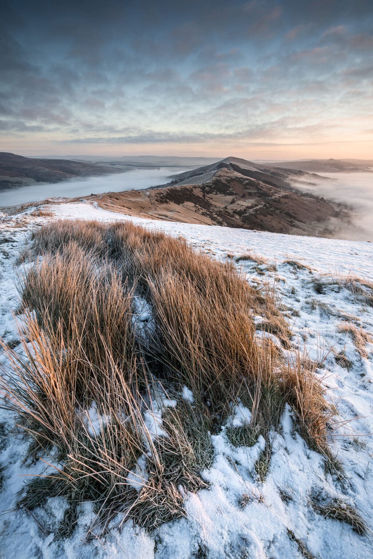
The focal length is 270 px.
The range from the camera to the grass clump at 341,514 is 110.0 cm.
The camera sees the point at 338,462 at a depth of 113.2 cm.
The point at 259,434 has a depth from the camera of 114.8 cm.
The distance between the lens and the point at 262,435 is 114.6 cm.
